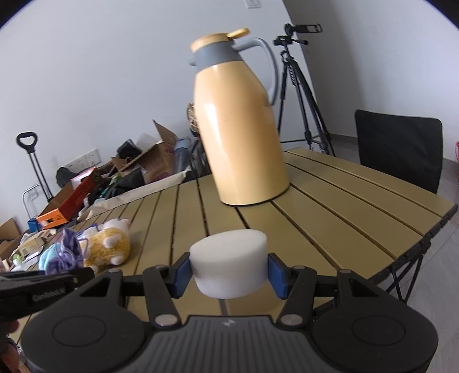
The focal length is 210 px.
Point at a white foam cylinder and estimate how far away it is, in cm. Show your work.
Location: (229, 265)
Edges: (192, 269), (267, 260)
Apparent size = sqrt((267 - 192)**2 + (269 - 260)**2) = 76 px
Physical size ~ 4.5 cm
Depth = focal length * physical size / apparent size = 210 * 4.5 / 76 = 12.4 cm
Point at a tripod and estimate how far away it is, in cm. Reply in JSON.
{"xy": [301, 92], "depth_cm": 93.4}
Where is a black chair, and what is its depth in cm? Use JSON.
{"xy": [399, 149], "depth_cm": 39.5}
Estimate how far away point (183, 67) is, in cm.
99.1
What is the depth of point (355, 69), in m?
1.607
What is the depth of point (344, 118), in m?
2.135
